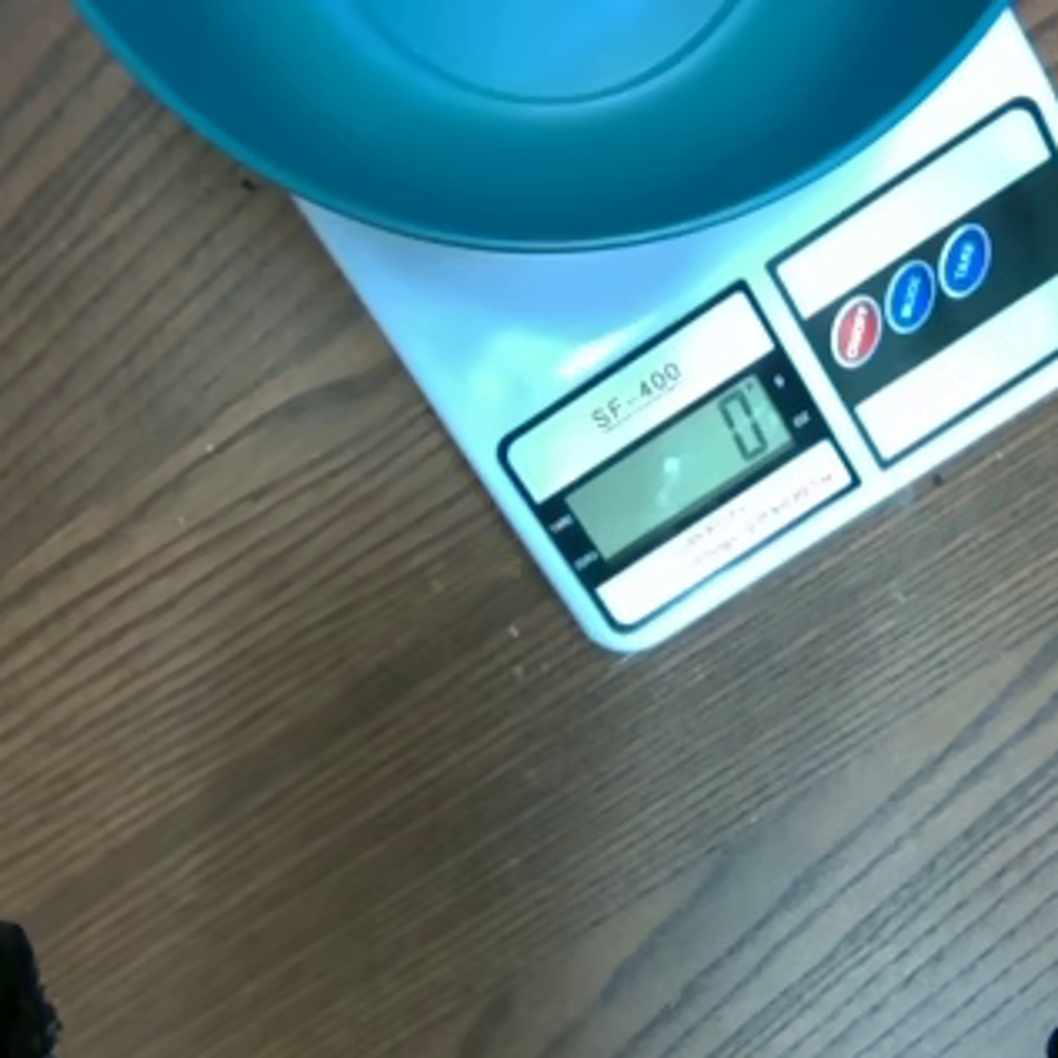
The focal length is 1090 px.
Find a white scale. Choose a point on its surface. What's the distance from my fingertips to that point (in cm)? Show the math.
Where the fingertips would meet: pixel (565, 986), depth ≈ 9.5 cm
White scale: pixel (702, 385), depth ≈ 24.8 cm
Forward = object depth − fingertip depth = 24.8 − 9.5 = 15.3 cm
Right of the fingertips ≈ 3.0 cm
Down from the fingertips ≈ -8.3 cm
Distance = √(forward² + right² + down²) = √(15.3² + 3.0² + (-8.3)²) = 17.7 cm
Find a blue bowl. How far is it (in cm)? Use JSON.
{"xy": [488, 121], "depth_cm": 23.1}
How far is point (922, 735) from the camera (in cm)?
28.5
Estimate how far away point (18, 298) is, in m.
0.26
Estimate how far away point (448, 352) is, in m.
0.24
